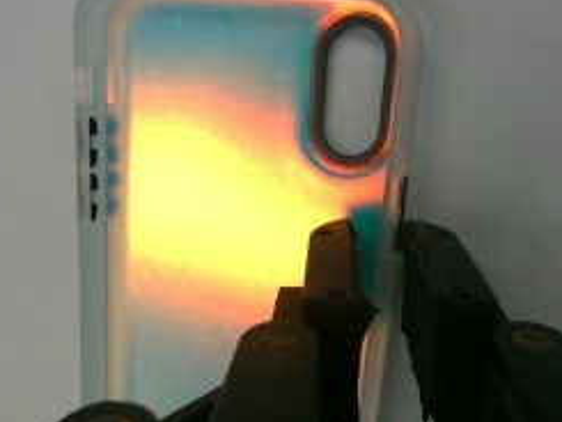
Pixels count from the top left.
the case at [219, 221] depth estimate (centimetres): 11.9
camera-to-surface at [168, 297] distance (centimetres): 12.7
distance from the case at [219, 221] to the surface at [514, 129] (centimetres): 6.8
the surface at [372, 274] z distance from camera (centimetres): 9.3
